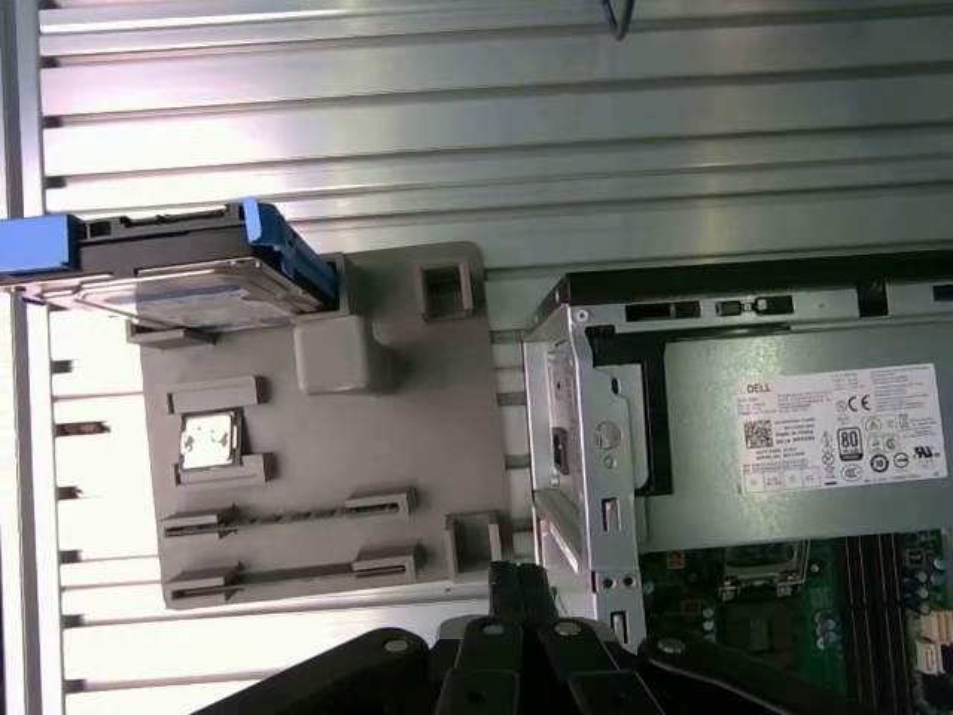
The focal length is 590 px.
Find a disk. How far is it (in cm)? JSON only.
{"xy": [171, 285], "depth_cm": 23.8}
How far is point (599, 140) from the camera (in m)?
0.380
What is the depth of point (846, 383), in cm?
21.6
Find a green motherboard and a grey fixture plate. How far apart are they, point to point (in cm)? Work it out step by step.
Green motherboard: at (775, 627), depth ≈ 34.8 cm
Grey fixture plate: at (329, 464), depth ≈ 36.2 cm
Gap in the image plane ≈ 28.5 cm
Depth gap = 36.2 - 34.8 = 1.4 cm
Distance = √(gap in the image plane² + depth gap²) = √(28.5² + 1.4²) = 28.5 cm
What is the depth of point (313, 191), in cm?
37.6
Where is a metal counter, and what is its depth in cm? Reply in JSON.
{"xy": [448, 134], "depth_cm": 37.9}
